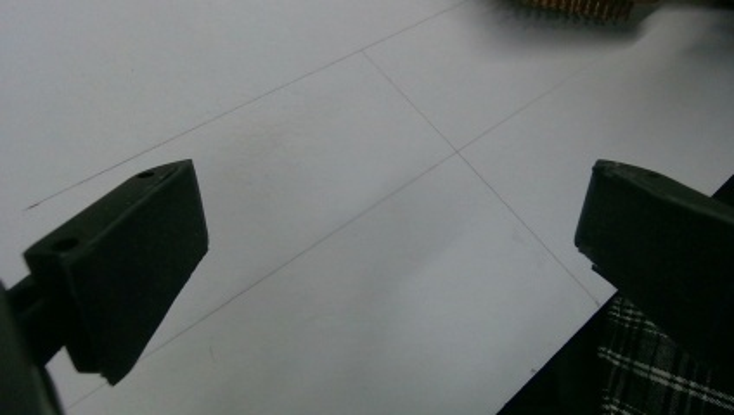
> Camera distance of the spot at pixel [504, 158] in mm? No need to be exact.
217
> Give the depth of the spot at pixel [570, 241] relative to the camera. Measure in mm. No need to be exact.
198
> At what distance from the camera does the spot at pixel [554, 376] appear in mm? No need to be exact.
170
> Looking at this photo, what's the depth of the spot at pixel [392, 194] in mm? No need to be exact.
200
